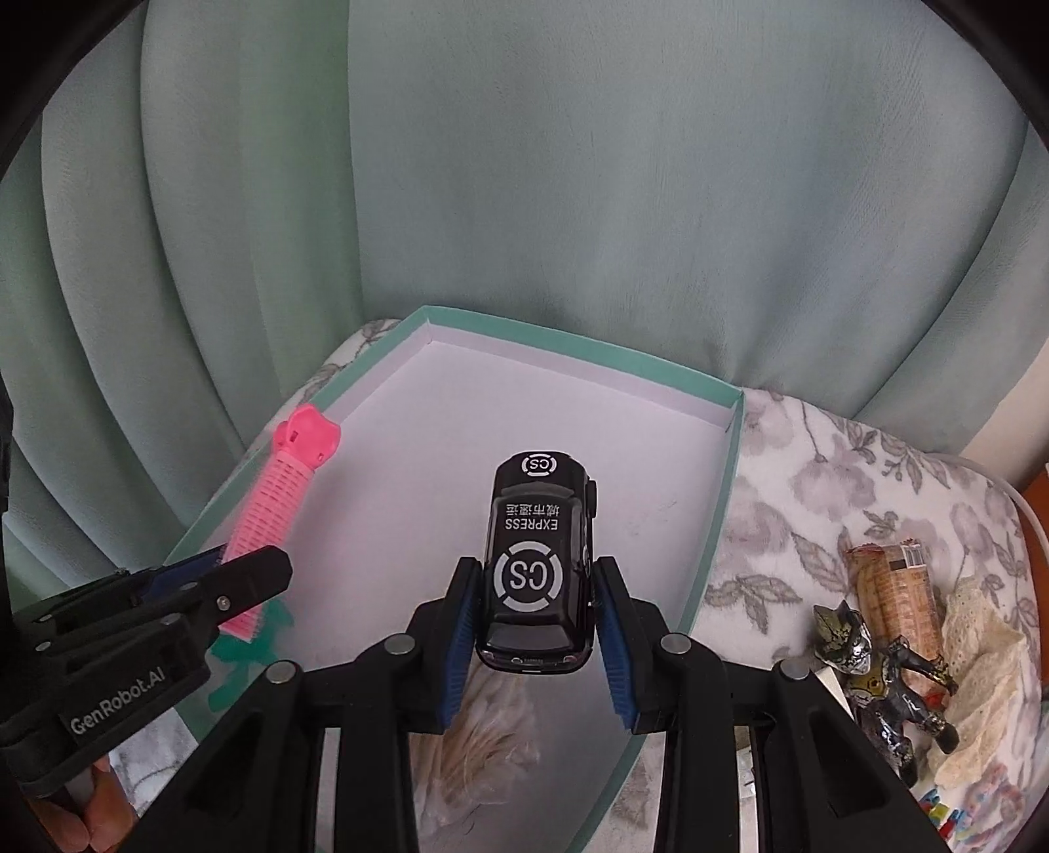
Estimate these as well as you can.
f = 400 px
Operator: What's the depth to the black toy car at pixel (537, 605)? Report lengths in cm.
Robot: 9.3
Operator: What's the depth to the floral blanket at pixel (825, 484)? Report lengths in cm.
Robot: 19.5
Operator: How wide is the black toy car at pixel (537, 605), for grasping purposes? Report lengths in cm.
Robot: 2.8
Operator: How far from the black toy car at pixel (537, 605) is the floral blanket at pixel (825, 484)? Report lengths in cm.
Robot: 20.4
